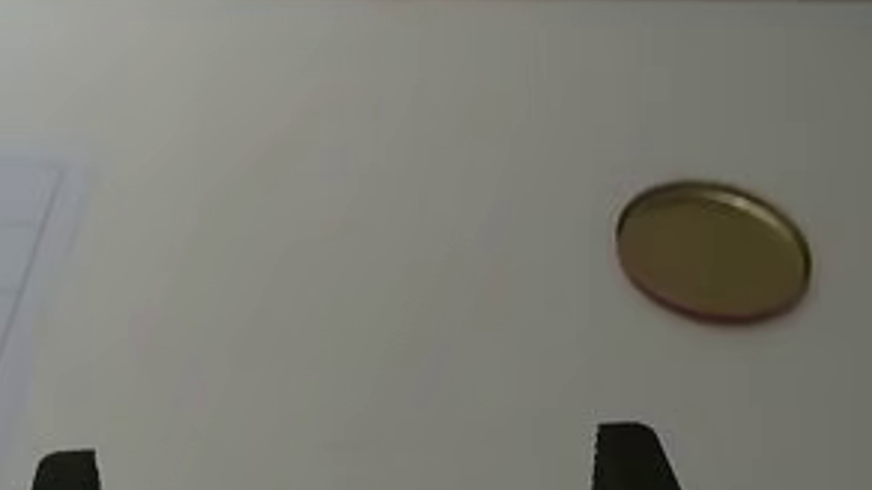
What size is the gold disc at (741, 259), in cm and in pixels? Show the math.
Real span ~ 6.6 cm
Edges: (616, 228), (810, 277)
Apparent span = sqrt((810 - 616)**2 + (277 - 228)**2) = 200 px
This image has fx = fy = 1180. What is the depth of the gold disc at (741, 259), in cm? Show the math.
Distance = focal length * real span / apparent span = 1180 * 6.6 / 200 = 38.9 cm
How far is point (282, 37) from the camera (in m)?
0.488
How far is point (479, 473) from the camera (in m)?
0.346
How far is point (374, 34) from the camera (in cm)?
48.9
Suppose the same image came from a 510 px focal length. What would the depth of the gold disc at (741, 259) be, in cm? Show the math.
Distance = focal length * real span / apparent span = 510 * 6.6 / 200 = 16.8 cm
